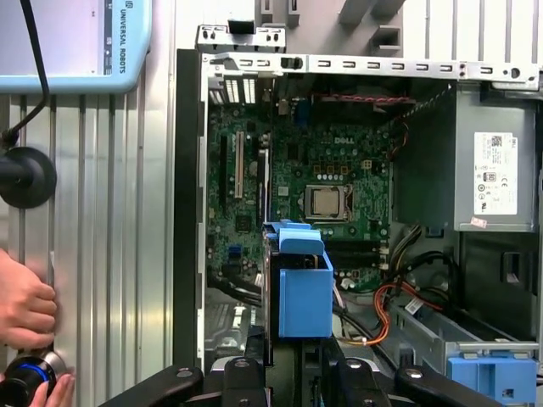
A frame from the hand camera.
[request] Camera distance of the spot at <490, 125> (inches)?
[reply] Looking through the camera, the spot at <490, 125> is about 12.4 inches away.
[request] Which is closer to the camera if you compare the spot at <335, 127> and the spot at <512, 359>?
[reply] Checking the spot at <335, 127> against the spot at <512, 359>, the one with less depth is the spot at <512, 359>.
[request] How far is the spot at <473, 387> from where the picture was taken (inches)?
[reply] In camera coordinates, the spot at <473, 387> has a depth of 11.9 inches.
[request] closest to cam between the spot at <300, 393> and the spot at <424, 117>?
[reply] From the camera's viewpoint, the closer of the spot at <300, 393> and the spot at <424, 117> is the spot at <300, 393>.
[request] Tell me the distance from the viewpoint to the spot at <71, 66>. (Unit: inches)
[reply] By my estimate, the spot at <71, 66> is 16.8 inches from the camera.
[request] Length of the straight line joining the spot at <512, 359> and the spot at <335, 127> (inches)?
[reply] A string stretched from the spot at <512, 359> to the spot at <335, 127> would measure 12.6 inches.
[request] Tell me the distance between the spot at <473, 387> and the spot at <300, 393>. (Unit: inches)
[reply] The distance separating the spot at <473, 387> and the spot at <300, 393> is roughly 10.5 inches.
[request] So how far is the spot at <424, 117> from the spot at <490, 125> (inches)?
[reply] The spot at <424, 117> and the spot at <490, 125> are 2.9 inches apart.
